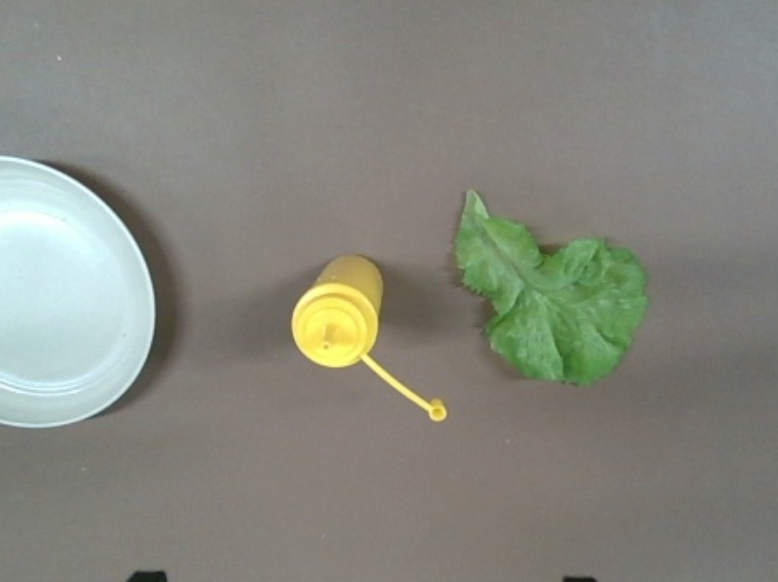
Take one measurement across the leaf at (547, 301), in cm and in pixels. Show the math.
Physical size ≈ 14.4 cm
Edge pixels: (459, 268), (633, 334)
Size in the image = √((633 - 459)² + (334 - 268)²) = 186 px
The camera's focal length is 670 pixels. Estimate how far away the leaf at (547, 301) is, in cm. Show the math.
Distance = focal length · physical size / size in the image = 670 · 14.4 / 186 = 51.9 cm
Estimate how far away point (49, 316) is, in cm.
50.0
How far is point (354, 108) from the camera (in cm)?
46.9
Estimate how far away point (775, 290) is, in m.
0.511
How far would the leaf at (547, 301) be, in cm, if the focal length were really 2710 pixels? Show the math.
Distance = focal length · physical size / size in the image = 2710 · 14.4 / 186 = 209.8 cm
